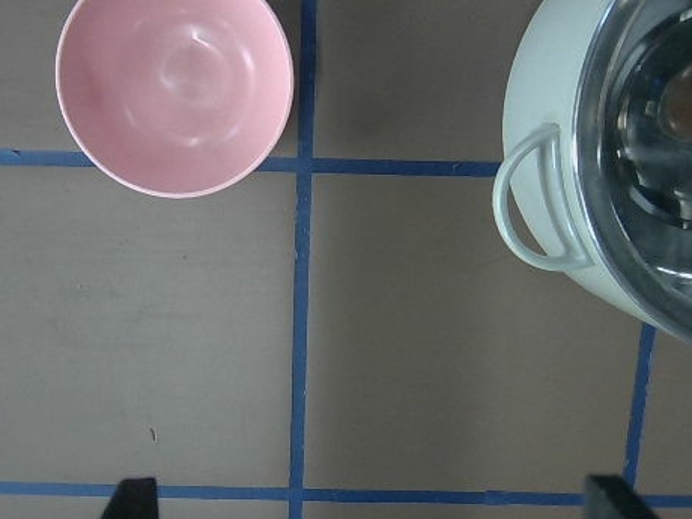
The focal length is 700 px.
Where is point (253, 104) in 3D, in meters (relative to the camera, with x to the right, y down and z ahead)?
(-0.058, -0.097, 0.429)

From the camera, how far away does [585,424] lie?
50.6 cm

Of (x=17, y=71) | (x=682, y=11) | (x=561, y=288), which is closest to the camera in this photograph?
(x=682, y=11)

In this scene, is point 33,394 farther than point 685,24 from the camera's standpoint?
Yes

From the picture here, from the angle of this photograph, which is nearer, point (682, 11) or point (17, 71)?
point (682, 11)

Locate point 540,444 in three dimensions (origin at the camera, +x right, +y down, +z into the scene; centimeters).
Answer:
(13.9, 13.2, 50.8)

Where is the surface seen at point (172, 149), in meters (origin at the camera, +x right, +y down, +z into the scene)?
(-0.110, -0.069, 0.433)

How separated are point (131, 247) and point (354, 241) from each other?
151 mm

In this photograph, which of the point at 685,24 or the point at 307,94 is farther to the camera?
the point at 307,94

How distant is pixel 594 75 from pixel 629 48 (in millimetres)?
92

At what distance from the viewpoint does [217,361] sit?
0.485 m

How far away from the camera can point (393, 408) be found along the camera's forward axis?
498mm

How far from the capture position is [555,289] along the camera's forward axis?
48.3 centimetres

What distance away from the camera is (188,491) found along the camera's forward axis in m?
0.507

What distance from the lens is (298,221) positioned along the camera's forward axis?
0.465 meters

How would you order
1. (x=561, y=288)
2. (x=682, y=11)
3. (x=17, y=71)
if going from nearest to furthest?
1. (x=682, y=11)
2. (x=17, y=71)
3. (x=561, y=288)

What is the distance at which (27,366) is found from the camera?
481 millimetres

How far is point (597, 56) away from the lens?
0.325 meters

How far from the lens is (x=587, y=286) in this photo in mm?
417

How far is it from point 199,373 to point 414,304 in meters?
0.158

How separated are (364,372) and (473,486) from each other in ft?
0.389

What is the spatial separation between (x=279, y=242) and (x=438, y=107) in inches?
5.42

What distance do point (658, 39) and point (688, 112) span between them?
4.8 centimetres
